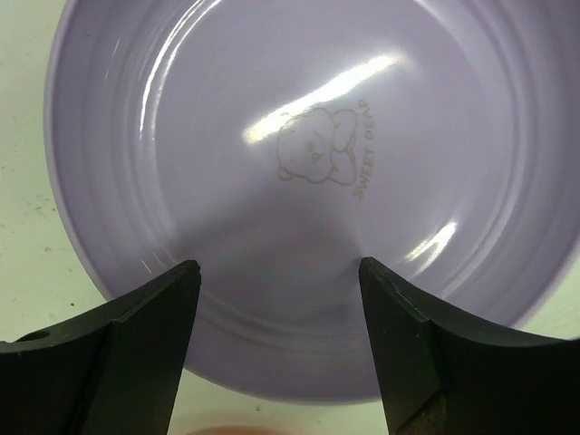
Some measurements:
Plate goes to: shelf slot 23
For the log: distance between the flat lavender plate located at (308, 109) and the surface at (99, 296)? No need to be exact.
around 138 millimeters
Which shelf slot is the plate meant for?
Slot 23
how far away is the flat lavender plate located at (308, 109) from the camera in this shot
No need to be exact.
around 149 millimeters
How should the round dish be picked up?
Grip it gently by its raised rim and keep it level.
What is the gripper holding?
The gripper doesn't appear to be holding anything; its fingers are apart over the plate.
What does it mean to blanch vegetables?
Boil briefly, then cool in ice water
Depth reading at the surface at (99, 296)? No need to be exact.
around 180 millimeters
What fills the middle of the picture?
A shiny light purple plate
